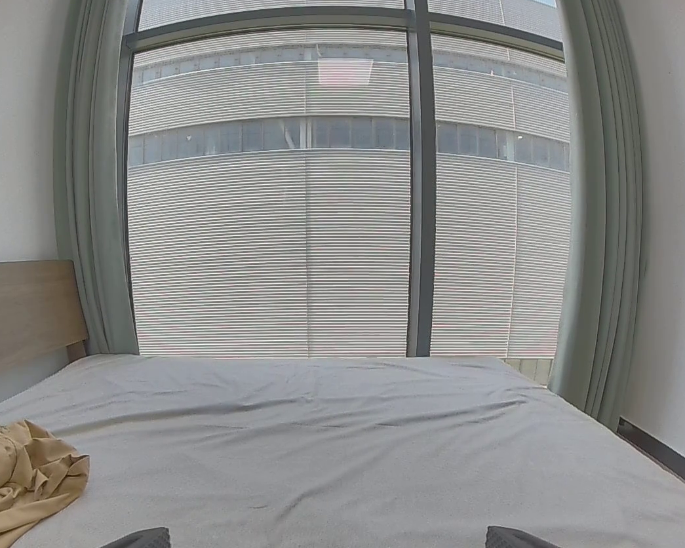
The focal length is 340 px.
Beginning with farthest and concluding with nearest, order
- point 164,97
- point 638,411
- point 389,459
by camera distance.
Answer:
point 164,97 → point 638,411 → point 389,459

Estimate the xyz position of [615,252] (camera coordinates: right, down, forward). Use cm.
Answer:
(123.4, -16.1, 134.1)

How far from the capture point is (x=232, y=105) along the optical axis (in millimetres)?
1571

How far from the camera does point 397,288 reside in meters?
1.614

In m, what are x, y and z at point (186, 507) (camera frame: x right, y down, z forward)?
(-0.263, 0.374, 0.442)

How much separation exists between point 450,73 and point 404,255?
0.896m

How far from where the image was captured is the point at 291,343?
62.38 inches

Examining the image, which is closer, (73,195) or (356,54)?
(73,195)

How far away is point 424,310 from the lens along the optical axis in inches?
58.22

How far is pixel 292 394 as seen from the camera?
980mm

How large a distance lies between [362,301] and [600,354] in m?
1.162

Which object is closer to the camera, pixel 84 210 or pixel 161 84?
pixel 84 210

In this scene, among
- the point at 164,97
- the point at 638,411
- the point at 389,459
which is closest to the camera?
the point at 389,459

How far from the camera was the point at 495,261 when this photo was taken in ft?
4.973

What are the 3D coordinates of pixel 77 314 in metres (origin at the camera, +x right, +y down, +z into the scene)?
(-1.262, 0.131, 1.360)

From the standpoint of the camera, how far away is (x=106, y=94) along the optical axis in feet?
4.425

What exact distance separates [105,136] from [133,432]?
53.50 inches

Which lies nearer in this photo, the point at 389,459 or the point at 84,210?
the point at 389,459

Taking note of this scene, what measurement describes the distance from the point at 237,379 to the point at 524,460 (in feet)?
3.060

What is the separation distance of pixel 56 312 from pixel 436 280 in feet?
5.591

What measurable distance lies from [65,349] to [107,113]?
3.654ft

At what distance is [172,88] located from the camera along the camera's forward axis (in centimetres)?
156.5

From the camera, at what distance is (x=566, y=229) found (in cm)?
151.8
